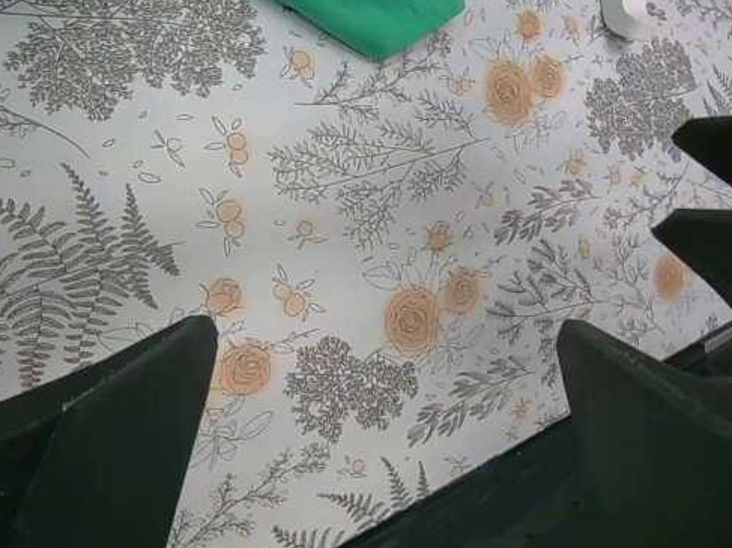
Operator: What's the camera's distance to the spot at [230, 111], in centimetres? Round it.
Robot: Somewhere near 31 cm.
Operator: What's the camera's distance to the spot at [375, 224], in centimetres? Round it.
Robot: Somewhere near 35 cm.
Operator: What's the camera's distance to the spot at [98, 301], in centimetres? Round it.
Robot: Somewhere near 28 cm.
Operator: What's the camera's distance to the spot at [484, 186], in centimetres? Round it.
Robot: Somewhere near 39 cm.
